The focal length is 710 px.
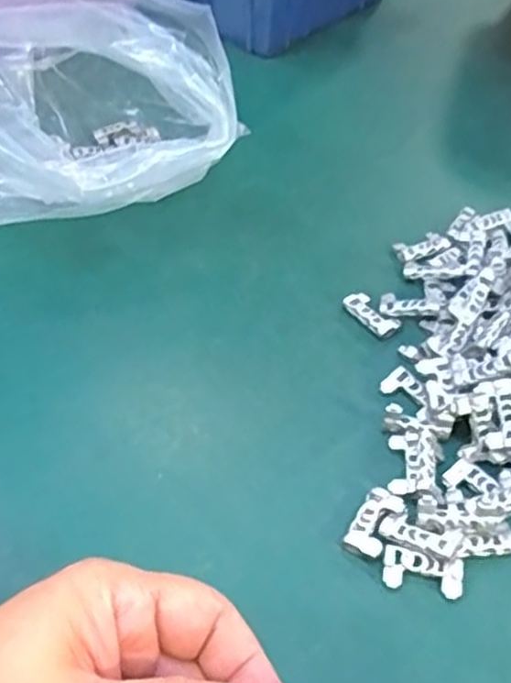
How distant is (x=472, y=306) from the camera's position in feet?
1.210

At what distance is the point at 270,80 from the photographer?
544 millimetres

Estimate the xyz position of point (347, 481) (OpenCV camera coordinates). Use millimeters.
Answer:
(40, 61, 314)

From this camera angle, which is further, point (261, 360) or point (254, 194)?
point (254, 194)

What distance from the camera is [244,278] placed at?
39.7 cm

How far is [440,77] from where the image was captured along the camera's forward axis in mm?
549

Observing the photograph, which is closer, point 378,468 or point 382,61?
point 378,468

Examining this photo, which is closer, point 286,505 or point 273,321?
point 286,505

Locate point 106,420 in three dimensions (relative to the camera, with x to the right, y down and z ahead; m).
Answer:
(-0.070, 0.037, 0.331)

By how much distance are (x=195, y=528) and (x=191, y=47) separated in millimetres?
254

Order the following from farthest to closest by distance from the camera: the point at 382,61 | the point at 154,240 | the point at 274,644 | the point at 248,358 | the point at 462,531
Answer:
the point at 382,61 → the point at 154,240 → the point at 248,358 → the point at 462,531 → the point at 274,644

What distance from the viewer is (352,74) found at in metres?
0.549

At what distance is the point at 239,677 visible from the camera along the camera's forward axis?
8.20 inches

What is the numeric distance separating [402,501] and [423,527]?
0.046 ft

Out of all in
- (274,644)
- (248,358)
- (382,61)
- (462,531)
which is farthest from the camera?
(382,61)

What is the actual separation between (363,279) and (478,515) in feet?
0.499

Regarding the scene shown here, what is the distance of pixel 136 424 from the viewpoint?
1.084 ft

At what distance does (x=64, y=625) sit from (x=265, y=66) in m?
0.469

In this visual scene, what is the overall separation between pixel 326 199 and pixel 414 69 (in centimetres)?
17.6

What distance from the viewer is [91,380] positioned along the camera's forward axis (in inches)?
13.60

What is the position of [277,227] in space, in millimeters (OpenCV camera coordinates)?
(13, -68, 427)

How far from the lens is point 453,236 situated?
0.416m

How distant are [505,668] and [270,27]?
0.459 m
